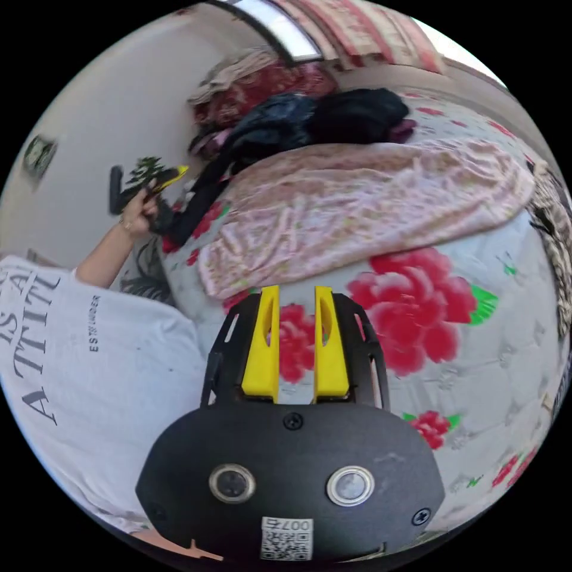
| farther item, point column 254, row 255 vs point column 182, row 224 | Point column 182, row 224 |
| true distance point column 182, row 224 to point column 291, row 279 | 68.7cm |
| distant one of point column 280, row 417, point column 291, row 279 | Point column 291, row 279 |
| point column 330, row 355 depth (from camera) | 7.1cm |
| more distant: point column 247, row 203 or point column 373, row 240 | Point column 247, row 203 |
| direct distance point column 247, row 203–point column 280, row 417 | 57.1cm |
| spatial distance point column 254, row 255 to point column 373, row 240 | 24.9cm |
